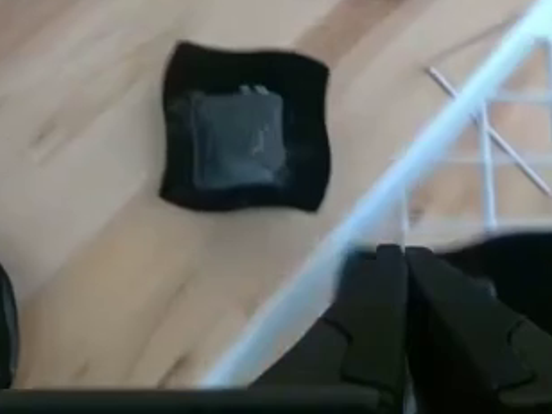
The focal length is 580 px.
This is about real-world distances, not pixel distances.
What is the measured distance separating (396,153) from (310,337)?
1.014 feet

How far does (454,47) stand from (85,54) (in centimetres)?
23.4

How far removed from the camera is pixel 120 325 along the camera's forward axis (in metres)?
0.323

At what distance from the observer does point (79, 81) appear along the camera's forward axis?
0.323 meters

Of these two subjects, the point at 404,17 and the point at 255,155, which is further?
the point at 404,17

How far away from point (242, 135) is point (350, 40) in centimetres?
10.5

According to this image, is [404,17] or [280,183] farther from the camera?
[404,17]

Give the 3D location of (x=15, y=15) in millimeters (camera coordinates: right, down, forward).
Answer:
(-137, -103, 317)

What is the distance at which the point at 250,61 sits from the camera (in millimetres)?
314

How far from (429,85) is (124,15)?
194 mm

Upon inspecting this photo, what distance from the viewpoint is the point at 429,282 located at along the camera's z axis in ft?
0.280

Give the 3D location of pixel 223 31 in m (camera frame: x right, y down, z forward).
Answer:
(-0.031, -0.105, 0.343)

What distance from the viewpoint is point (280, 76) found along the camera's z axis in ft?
1.042

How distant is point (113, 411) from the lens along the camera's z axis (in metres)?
0.036

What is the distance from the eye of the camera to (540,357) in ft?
0.203

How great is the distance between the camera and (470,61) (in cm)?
38.1

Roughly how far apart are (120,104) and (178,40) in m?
0.050

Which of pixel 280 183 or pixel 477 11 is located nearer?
pixel 280 183

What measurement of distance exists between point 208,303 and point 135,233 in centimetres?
5.6

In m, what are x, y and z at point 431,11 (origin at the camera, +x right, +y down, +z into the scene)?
(0.106, -0.133, 0.376)

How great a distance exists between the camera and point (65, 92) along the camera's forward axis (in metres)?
0.321
